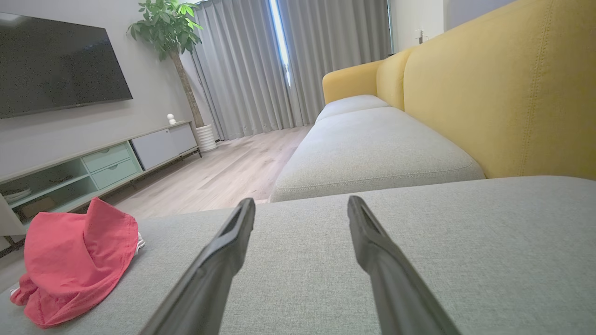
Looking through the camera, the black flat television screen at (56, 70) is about 178.8 centimeters away.
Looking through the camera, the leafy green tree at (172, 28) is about 271.7 centimeters away.
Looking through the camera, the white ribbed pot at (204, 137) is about 325.4 centimeters away.
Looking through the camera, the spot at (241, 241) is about 8.7 centimeters away.
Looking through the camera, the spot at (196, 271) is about 7.1 centimeters away.
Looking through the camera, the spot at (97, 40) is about 213.5 centimeters away.
